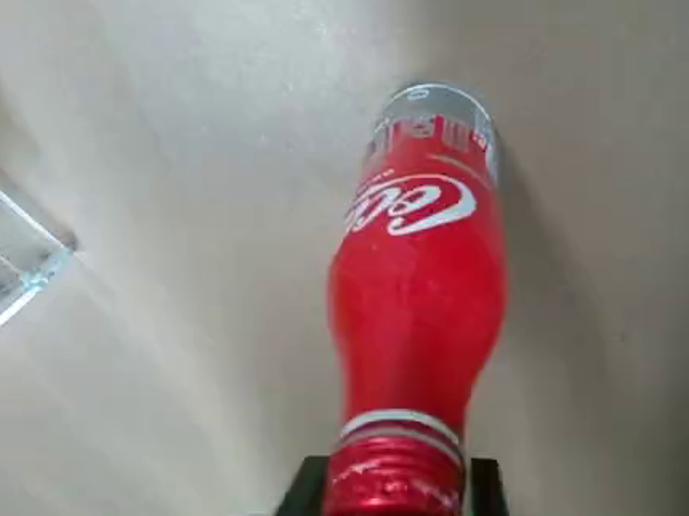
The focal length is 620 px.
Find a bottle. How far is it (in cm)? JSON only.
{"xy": [417, 281], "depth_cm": 15.1}
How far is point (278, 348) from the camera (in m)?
0.342
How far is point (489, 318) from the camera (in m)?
0.163
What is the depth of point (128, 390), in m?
0.369
